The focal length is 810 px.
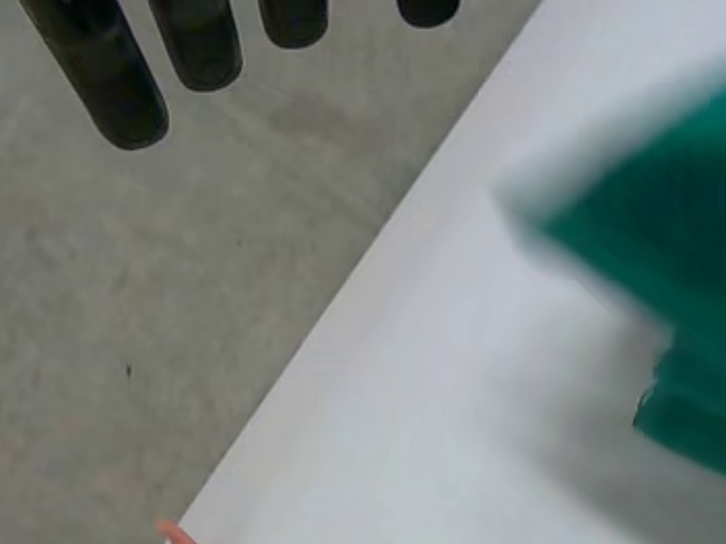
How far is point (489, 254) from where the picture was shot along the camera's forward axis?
1.332 ft

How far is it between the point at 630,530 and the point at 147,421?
0.508 meters

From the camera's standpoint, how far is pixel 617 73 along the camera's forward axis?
1.333 ft

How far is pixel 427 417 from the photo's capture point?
351mm

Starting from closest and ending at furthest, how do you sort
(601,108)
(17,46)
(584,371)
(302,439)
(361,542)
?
(584,371) → (361,542) → (601,108) → (302,439) → (17,46)

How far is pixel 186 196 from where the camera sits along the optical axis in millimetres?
639

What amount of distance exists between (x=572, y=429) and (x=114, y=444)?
0.480m

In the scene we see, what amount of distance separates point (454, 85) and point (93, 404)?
1.253 feet

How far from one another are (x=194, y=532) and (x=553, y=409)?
396mm

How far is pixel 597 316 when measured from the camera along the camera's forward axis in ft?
0.921

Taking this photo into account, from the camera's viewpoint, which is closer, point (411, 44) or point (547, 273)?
point (547, 273)

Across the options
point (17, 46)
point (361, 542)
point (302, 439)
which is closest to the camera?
point (361, 542)

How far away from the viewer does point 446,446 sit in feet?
1.045

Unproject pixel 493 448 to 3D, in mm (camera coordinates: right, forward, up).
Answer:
(47, 285, -64)

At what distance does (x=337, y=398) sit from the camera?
19.04 inches

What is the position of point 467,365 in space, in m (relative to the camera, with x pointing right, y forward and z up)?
(0.045, 0.346, -0.041)

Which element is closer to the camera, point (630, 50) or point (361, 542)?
point (361, 542)

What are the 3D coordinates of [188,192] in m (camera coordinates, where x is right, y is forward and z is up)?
(-0.131, 0.639, 0.060)

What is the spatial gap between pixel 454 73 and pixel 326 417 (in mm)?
330

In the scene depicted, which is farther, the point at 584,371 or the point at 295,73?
the point at 295,73

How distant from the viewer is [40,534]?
64.1cm

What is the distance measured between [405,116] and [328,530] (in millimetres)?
390

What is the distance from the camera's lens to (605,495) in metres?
0.219
